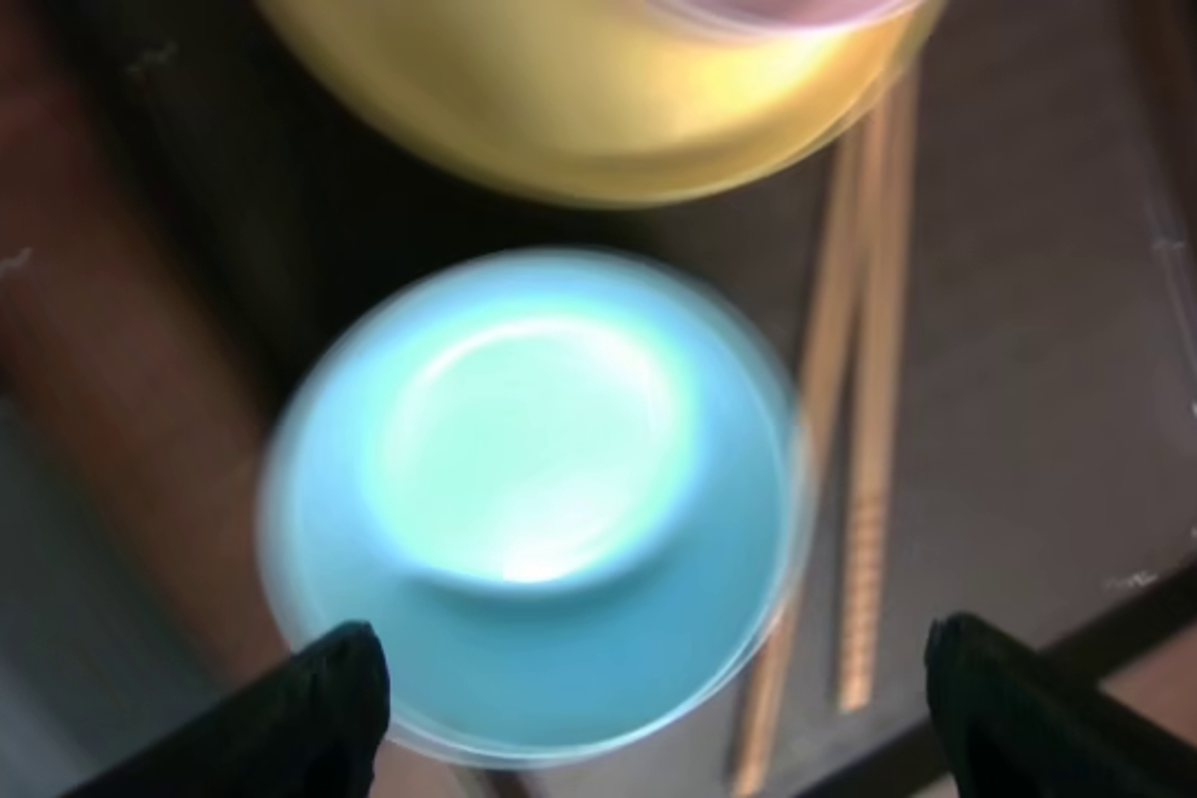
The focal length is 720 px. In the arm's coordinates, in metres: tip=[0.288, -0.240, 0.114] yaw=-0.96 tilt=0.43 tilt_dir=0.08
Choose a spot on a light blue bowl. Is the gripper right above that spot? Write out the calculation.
Light blue bowl: pixel (535, 502)
Spot straight below the gripper: (553, 480)
Offset right in the picture ≈ -0.006 m
Offset up in the picture ≈ -0.007 m
Picture right, in the arm's axes = (cos(yaw), sin(yaw)) = (cos(-0.96), sin(-0.96)) = (0.574, -0.819)
Picture up, in the arm's axes = (-sin(yaw), cos(yaw)) = (0.819, 0.574)
Move = offset right * picture right + offset up * picture up = -0.006 * (0.574, -0.819) + (-0.007) * (0.819, 0.574) = (-0.009, 0.001) m
New position = tip + move = (0.288, -0.240) + (-0.009, 0.001) = (0.279, -0.239) m
Distance to move = sqrt((-0.009)^2 + 0.001^2) = 0.009 m
Lined up (within 0.02 m)? 0.009 < 0.02, so yes
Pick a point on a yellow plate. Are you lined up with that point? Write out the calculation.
Yellow plate: pixel (588, 107)
Spot straight below the gripper: (553, 480)
Offset right in the picture ≈ 0.008 m
Offset up in the picture ≈ 0.104 m
Picture right, in the arm's axes = (cos(yaw), sin(yaw)) = (cos(-0.96), sin(-0.96)) = (0.574, -0.819)
Picture up, in the arm's axes = (-sin(yaw), cos(yaw)) = (0.819, 0.574)
Move = offset right * picture right + offset up * picture up = 0.008 * (0.574, -0.819) + 0.104 * (0.819, 0.574) = (0.090, 0.053) m
New position = tip + move = (0.288, -0.240) + (0.090, 0.053) = (0.378, -0.187) m
Distance to move = sqrt(0.090^2 + 0.053^2) = 0.104 m
Lined up (within 0.02 m)? 0.104 >= 0.02, so no
